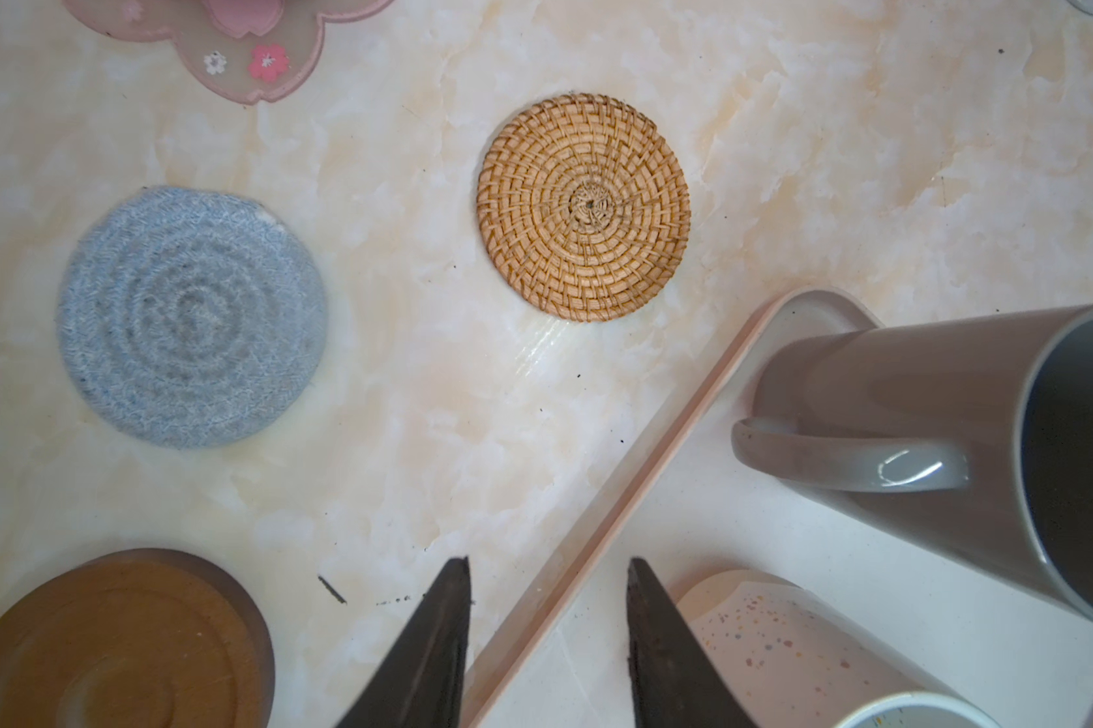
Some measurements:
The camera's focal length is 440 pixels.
Q1. Depth-wise, which is further back, the pink flower coaster at (x=245, y=29) or the brown disc at (x=136, y=642)? Format: JSON
A1. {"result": "pink flower coaster"}

Q2. Please work out how wide the rattan coaster at (x=584, y=202) is. Measure in centimeters. Round it. Format: JSON
A2. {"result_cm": 11}

Q3. Range to the blue-grey crocheted round? Measure in centimeters. Round it. Format: JSON
A3. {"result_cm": 19}

Q4. Taking depth into account, what's the distance between the blue-grey crocheted round at (x=193, y=297) and the rattan coaster at (x=584, y=202)? Measure in centimeters. Round it. Format: JSON
A4. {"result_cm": 18}

